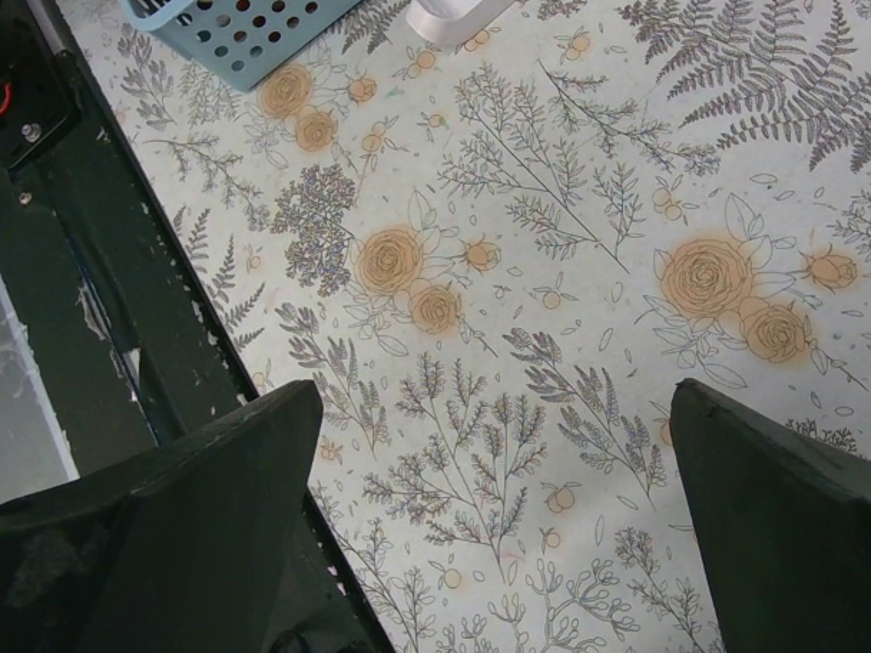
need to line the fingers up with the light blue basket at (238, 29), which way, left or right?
left
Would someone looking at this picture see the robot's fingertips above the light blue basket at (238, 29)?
no
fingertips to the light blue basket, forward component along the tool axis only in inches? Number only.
11.1
